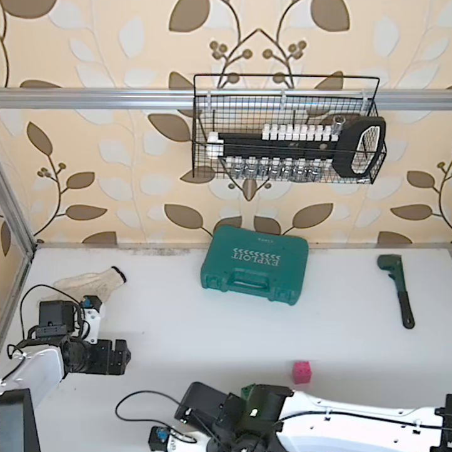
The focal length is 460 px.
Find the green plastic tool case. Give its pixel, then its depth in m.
(259, 262), 1.129 m
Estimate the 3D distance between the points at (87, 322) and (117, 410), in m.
0.275
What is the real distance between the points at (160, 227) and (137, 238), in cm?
7.2
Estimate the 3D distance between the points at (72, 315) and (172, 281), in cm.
38.4
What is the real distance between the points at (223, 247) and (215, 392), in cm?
58.5
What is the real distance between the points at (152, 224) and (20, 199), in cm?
33.3
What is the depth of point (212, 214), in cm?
118.7
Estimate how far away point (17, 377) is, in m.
0.551
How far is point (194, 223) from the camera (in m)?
1.206
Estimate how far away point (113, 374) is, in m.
0.867
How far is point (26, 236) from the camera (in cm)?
122.4
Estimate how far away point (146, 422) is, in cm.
68.0
